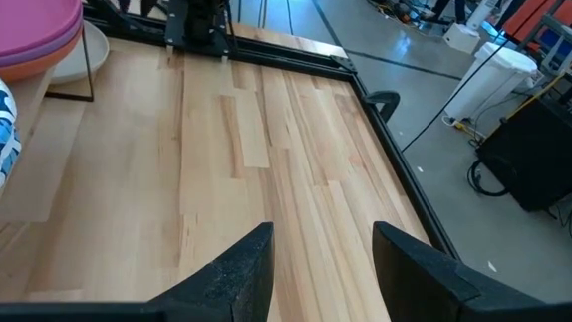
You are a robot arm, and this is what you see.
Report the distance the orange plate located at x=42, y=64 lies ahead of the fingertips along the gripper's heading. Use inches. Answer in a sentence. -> In the pointing direction, the distance still to close between the jaws and the orange plate located at x=42, y=64 is 7.6 inches.
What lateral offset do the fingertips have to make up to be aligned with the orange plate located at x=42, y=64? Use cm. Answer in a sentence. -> Seen from the wrist camera, the orange plate located at x=42, y=64 is offset from the fingertips by 22.9 centimeters to the left.
